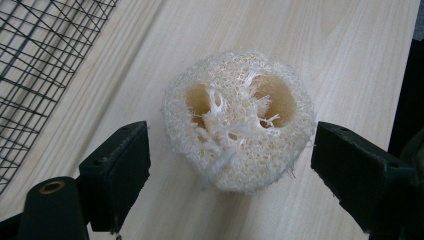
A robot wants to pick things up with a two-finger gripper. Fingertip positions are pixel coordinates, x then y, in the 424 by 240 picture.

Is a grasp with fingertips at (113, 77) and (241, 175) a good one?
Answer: No

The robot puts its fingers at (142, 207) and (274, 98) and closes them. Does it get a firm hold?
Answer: No

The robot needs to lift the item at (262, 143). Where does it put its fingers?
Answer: [[160, 82], [313, 159]]

